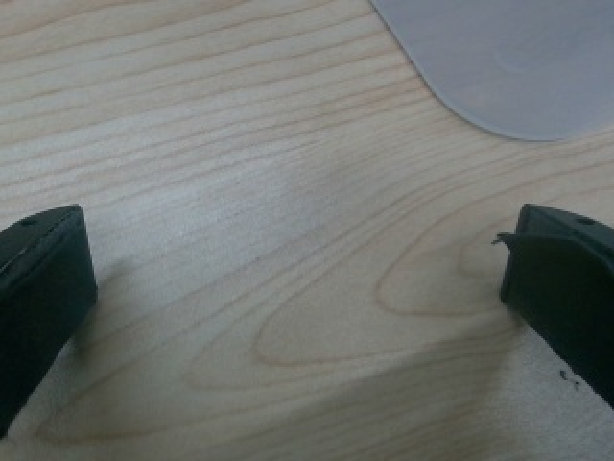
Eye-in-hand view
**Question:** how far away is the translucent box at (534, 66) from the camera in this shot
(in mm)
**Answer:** Approx. 132 millimetres

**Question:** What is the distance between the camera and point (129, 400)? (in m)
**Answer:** Approx. 0.088 metres

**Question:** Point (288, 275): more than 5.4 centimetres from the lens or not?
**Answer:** Yep

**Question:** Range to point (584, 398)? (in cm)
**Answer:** Approx. 9.8 centimetres

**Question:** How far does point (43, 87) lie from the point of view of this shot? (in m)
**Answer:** Approx. 0.115 metres

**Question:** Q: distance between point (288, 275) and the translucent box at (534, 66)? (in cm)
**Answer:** Approx. 10.0 centimetres

